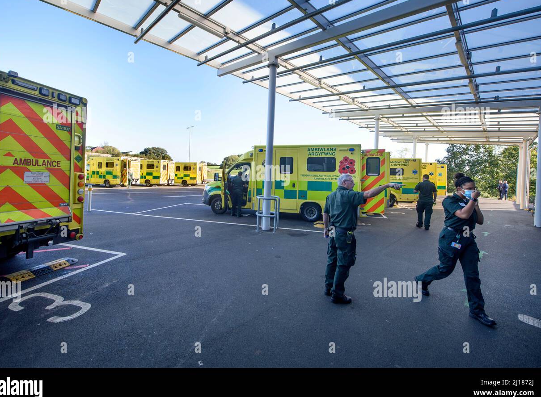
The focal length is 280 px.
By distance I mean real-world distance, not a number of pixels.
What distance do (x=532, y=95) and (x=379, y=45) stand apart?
257 inches

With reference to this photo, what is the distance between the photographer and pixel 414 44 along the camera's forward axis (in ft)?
22.7

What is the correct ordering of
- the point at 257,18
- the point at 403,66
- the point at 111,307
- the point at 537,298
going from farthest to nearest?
the point at 403,66, the point at 257,18, the point at 537,298, the point at 111,307

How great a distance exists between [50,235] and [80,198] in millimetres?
783

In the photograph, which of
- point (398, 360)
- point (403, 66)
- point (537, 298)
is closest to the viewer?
point (398, 360)

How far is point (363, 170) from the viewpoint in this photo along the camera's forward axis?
10.5 metres

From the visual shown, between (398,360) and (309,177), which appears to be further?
(309,177)

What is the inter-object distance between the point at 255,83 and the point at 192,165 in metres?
23.1

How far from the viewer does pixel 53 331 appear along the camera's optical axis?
2825 millimetres

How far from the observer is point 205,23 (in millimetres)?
6689

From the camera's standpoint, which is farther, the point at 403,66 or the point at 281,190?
the point at 281,190

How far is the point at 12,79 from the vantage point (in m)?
3.58

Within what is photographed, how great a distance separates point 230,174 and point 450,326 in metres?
8.86

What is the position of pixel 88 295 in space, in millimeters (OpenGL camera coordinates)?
(-2401, -1287, -3688)

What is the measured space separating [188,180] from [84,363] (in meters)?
31.1

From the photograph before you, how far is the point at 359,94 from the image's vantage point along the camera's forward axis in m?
11.3

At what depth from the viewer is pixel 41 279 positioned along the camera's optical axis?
163 inches

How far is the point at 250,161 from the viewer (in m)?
10.8

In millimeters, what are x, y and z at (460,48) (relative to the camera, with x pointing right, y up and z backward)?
(4520, 3583, -6714)

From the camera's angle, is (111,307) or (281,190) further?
(281,190)

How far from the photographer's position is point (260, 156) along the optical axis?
1023 cm

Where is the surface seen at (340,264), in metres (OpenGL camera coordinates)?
(0.90, -0.86, -3.67)

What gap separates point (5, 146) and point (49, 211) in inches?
41.6
